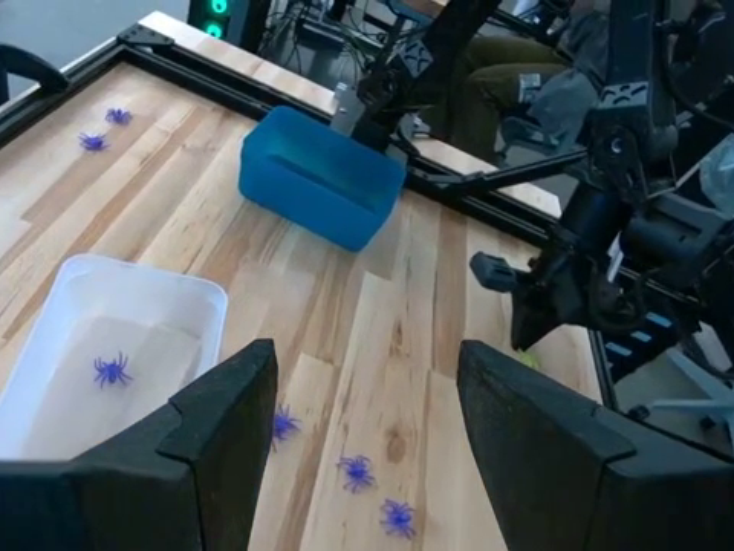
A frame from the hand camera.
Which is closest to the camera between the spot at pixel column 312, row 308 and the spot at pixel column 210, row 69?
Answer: spot at pixel column 312, row 308
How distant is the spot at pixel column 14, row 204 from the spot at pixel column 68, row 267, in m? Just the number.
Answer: 0.155
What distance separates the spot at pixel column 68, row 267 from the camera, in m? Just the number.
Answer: 0.354
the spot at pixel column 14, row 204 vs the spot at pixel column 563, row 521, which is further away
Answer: spot at pixel column 14, row 204
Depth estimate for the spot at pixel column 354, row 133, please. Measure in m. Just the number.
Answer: 0.691
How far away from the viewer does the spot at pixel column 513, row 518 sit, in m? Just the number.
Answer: 0.084
